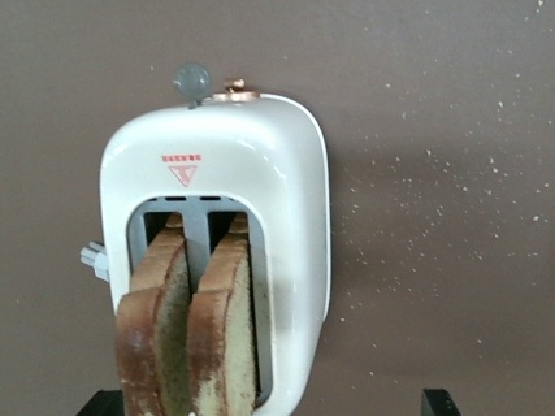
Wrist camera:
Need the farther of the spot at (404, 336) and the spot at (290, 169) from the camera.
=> The spot at (404, 336).
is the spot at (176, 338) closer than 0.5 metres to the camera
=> Yes.
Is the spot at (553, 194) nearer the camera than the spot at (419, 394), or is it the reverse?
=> The spot at (553, 194).
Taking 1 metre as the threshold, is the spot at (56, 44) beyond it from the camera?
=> No.
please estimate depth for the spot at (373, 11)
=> About 0.410 metres.
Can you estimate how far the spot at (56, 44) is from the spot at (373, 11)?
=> About 0.285 metres.
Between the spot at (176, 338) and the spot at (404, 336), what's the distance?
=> About 0.260 metres.
